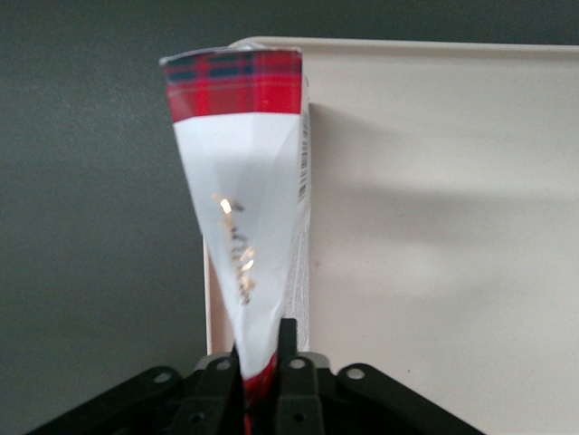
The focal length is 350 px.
| measured depth of pixel column 458, row 307 | 230 millimetres |
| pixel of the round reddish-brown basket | Not in the image |
